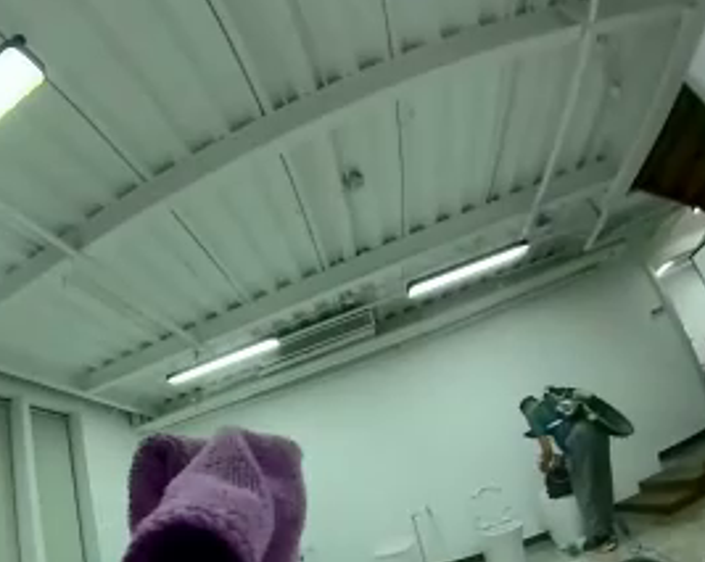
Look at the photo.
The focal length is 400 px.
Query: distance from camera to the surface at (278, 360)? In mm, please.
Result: 4229
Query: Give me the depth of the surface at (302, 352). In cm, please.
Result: 421
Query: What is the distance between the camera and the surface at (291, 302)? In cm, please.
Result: 348
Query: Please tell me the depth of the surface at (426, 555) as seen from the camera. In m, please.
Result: 3.68
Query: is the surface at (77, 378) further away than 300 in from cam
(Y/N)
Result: N
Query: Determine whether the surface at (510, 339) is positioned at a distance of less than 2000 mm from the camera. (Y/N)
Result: N
